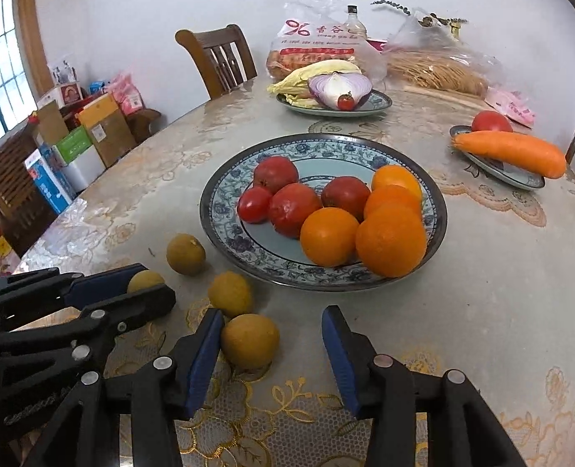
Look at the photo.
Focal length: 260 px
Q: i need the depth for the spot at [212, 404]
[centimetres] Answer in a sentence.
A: It's roughly 9.8 cm from the lens.
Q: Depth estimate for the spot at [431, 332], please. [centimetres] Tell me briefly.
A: About 11.5 cm from the camera.
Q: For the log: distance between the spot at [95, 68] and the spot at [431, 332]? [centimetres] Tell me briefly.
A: roughly 219.7 cm
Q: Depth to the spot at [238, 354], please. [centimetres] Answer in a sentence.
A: Its depth is about 9.7 cm.
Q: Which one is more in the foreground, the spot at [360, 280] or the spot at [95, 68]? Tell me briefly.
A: Closer: the spot at [360, 280]
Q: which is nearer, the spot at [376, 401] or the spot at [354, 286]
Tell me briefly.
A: The spot at [376, 401].
